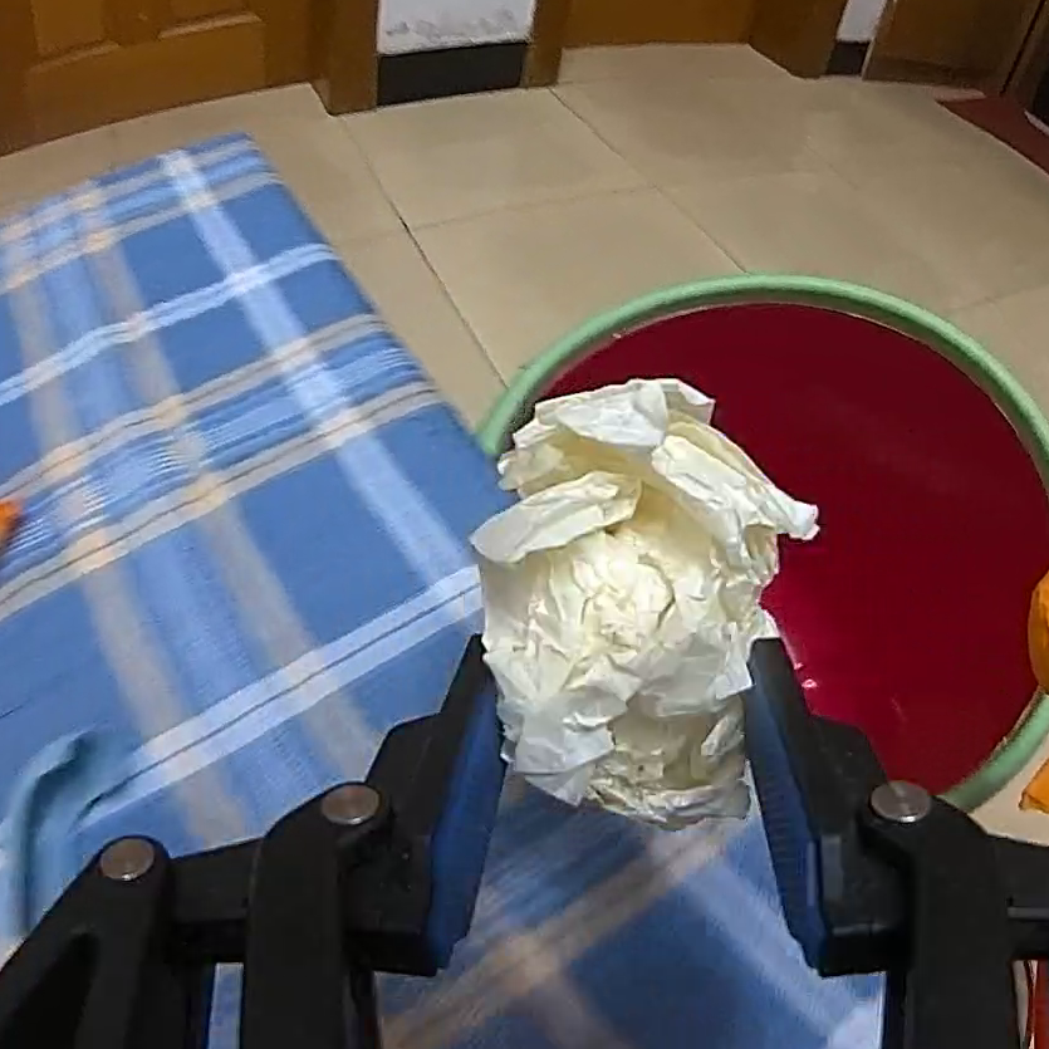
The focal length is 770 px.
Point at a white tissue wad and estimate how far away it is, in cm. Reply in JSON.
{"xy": [628, 568], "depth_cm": 11.2}
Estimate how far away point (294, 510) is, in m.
0.202
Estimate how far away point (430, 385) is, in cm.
24.1
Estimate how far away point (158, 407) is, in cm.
21.3
